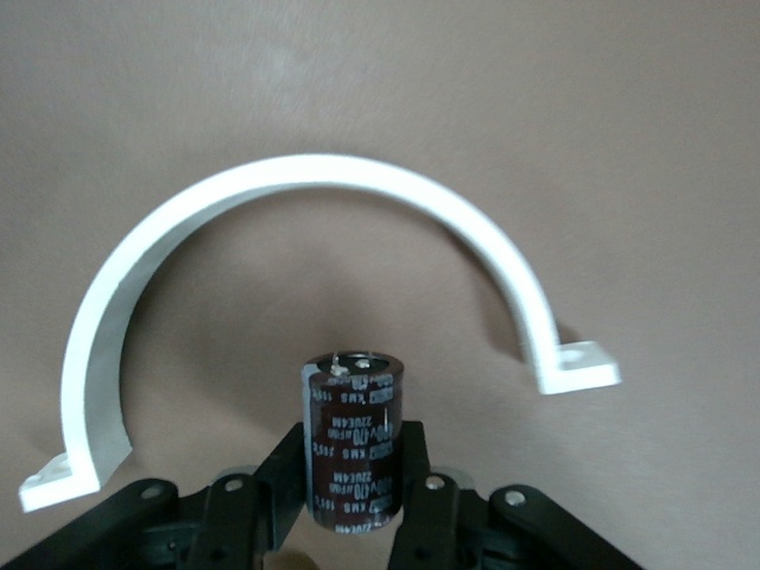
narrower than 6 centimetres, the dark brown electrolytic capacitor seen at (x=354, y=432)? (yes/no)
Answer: Yes
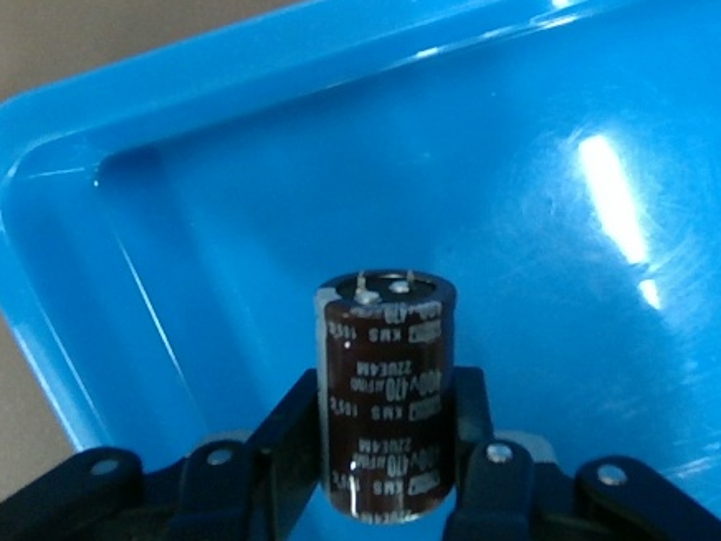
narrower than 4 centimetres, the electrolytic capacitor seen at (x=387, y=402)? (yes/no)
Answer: Yes
